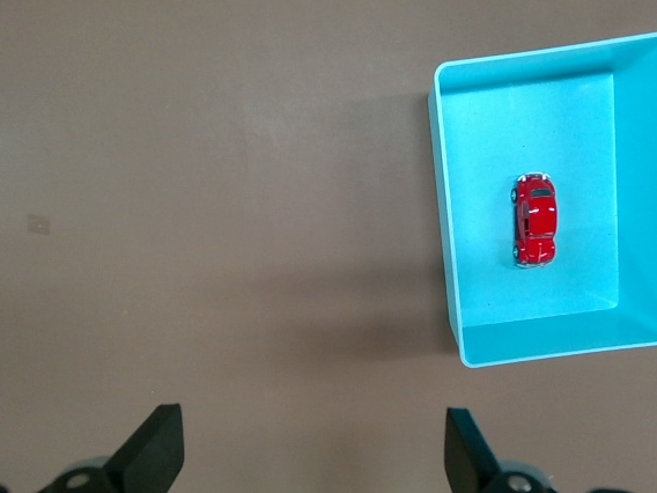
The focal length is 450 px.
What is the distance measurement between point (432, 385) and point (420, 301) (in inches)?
4.69

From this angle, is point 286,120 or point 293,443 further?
point 293,443

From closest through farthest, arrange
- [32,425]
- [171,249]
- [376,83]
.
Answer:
[376,83] → [171,249] → [32,425]

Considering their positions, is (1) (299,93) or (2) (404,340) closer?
(1) (299,93)

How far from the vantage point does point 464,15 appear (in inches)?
20.34

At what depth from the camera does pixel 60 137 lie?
566 millimetres

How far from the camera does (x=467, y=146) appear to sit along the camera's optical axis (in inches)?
21.24

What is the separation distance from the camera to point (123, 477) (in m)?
0.114

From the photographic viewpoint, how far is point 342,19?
0.525 meters

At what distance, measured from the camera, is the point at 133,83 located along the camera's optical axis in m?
0.550

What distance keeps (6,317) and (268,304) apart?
0.354 m

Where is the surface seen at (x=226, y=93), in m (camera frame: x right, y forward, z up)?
(-0.122, 0.546, 0.184)

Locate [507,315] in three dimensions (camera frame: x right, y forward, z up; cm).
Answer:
(23.3, 57.0, -9.0)

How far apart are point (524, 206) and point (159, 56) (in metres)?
0.468

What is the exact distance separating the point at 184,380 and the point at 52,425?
8.02 inches

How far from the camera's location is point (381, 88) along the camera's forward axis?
0.535 m

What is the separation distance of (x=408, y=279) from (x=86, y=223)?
418 millimetres

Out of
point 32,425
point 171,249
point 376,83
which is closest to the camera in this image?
point 376,83

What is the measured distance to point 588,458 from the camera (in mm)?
595

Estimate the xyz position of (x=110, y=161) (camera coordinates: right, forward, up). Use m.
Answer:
(-0.270, 0.567, 0.105)

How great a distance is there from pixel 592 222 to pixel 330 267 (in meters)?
0.335

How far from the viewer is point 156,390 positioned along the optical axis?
0.614 m

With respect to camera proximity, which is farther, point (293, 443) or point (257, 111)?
point (293, 443)
